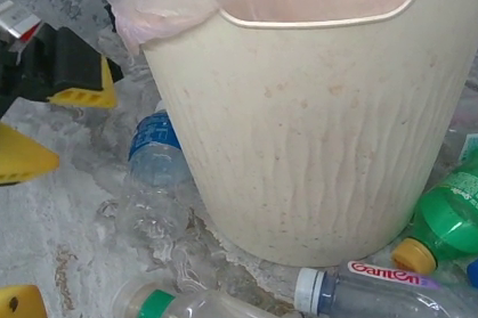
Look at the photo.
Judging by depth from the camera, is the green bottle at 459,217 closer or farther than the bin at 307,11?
farther
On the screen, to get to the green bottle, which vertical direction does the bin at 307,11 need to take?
down
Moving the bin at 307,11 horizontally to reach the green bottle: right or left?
right
